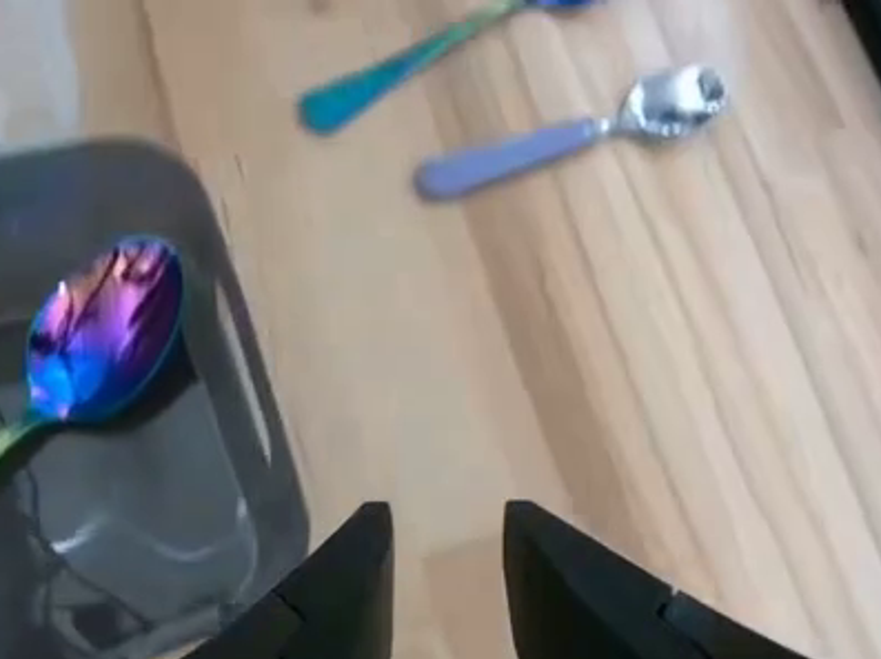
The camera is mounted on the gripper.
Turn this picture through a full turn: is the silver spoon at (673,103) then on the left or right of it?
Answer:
right
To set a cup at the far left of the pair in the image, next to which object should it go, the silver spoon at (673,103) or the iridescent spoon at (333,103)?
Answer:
the iridescent spoon
